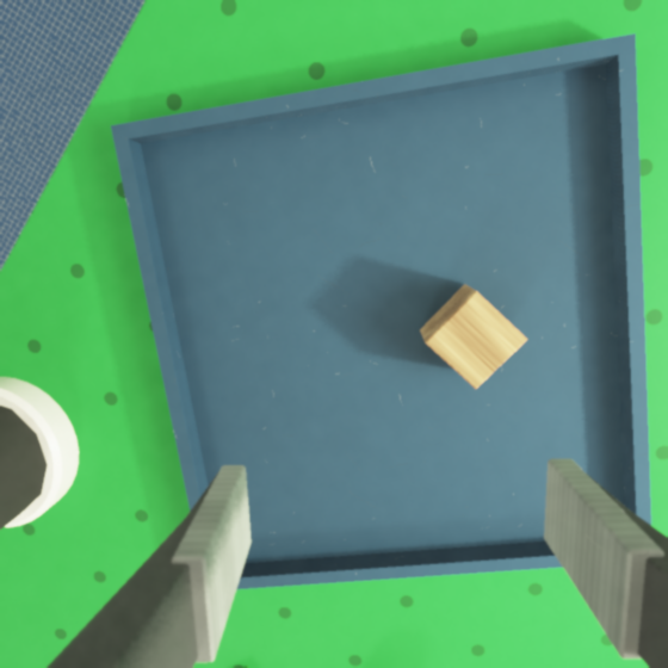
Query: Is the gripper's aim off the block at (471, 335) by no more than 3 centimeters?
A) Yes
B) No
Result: B
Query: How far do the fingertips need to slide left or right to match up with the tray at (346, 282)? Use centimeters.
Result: left by 1.3 centimeters
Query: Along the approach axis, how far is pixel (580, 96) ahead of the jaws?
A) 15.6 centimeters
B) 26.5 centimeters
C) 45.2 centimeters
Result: A
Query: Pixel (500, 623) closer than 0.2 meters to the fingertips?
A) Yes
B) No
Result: B
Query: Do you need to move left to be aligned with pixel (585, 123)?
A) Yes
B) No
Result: B
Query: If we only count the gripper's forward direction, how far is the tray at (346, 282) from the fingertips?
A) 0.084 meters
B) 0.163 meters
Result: B
